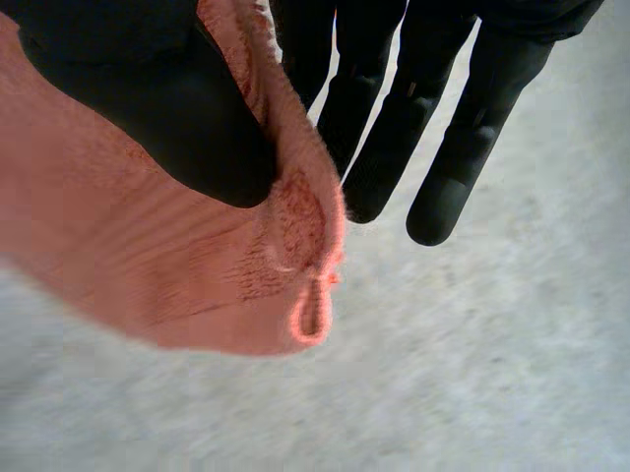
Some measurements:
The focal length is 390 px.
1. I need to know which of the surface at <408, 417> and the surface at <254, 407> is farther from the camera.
The surface at <408, 417>.
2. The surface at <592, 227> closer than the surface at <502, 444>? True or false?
False.
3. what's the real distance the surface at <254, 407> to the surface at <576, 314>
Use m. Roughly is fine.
Approximately 0.68 m.
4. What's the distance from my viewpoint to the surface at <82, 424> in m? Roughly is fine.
Approximately 0.46 m.
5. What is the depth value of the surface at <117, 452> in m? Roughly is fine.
Approximately 0.47 m.
